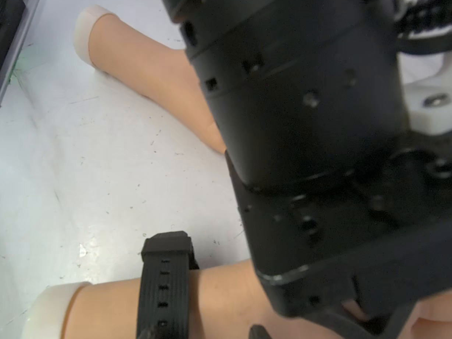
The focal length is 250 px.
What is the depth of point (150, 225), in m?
0.189
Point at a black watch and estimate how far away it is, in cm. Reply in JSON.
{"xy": [168, 249], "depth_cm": 12.3}
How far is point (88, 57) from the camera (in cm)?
22.4
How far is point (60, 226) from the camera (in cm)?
18.9
